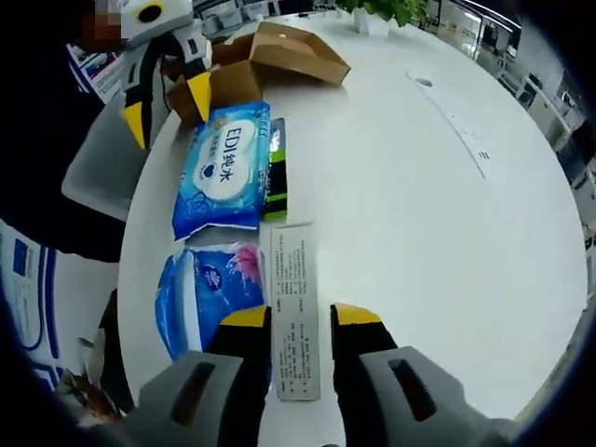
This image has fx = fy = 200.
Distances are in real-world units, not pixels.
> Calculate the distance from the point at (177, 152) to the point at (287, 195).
Around 233 mm
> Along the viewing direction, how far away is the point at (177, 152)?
Around 282 mm
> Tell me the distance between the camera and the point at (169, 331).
Around 107 mm
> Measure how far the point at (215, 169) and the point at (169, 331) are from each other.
Around 166 mm
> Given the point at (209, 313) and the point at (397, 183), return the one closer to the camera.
The point at (209, 313)
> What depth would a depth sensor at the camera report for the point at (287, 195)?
Around 209 mm
